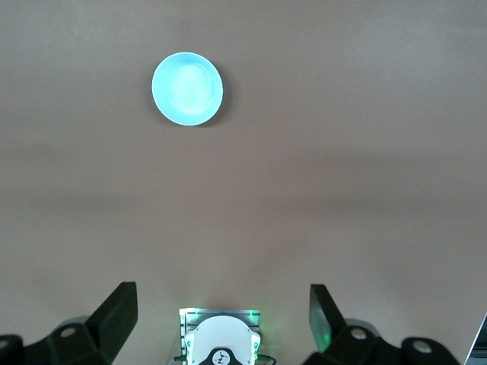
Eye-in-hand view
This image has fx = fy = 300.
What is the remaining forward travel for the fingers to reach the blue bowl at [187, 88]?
39.7 centimetres.
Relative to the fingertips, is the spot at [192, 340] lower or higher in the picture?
Lower.
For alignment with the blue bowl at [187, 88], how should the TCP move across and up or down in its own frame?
9.1 centimetres to the left / 18.9 centimetres up.
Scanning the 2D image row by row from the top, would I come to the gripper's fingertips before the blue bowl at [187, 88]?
No.
